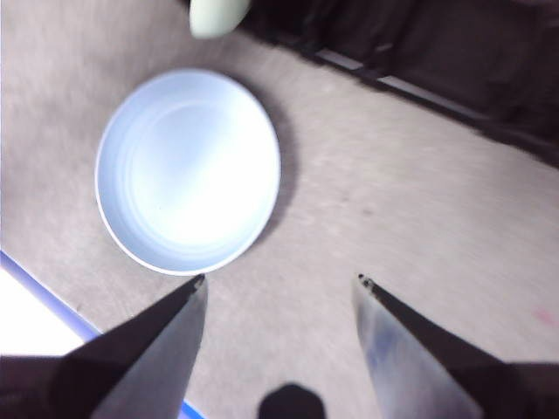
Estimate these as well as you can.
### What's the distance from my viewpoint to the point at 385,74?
13.4 inches

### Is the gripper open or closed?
Open

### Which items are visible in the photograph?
Plate, gripper fingers, black object, pale green object, white object with blue edge

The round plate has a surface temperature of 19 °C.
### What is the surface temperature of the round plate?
The surface temperature of the round plate is 19 °C.

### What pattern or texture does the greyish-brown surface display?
Faintly mottled

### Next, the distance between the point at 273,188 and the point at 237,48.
6.1 inches

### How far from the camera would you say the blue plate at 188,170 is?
16.0 inches

